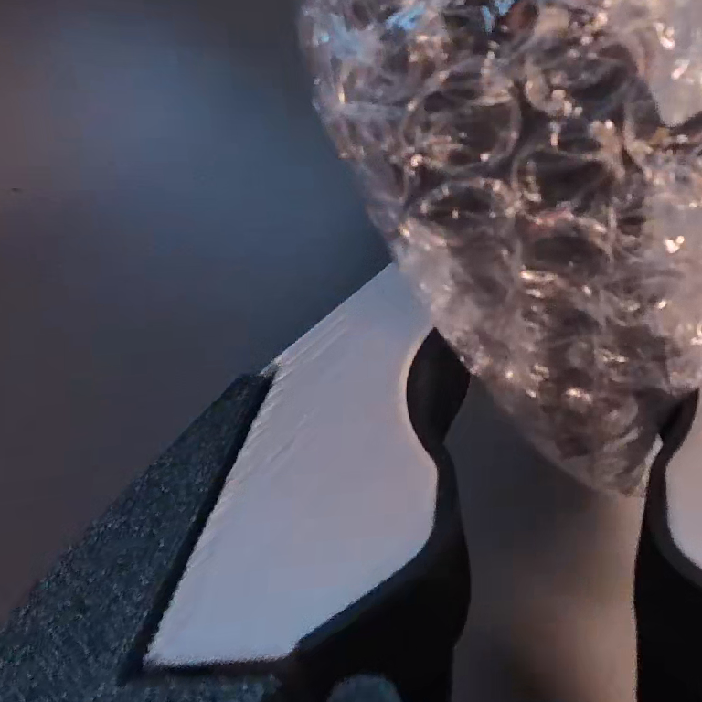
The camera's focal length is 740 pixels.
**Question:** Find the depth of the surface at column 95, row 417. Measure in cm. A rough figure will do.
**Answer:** 18 cm

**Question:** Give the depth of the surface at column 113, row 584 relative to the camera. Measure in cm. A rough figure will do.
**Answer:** 8 cm

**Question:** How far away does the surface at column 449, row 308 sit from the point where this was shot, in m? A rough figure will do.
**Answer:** 0.08 m

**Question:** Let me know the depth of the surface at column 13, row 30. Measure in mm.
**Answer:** 222 mm

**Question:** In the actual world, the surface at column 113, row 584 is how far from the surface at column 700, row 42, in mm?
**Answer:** 72 mm

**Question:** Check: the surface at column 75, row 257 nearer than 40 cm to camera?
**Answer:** yep

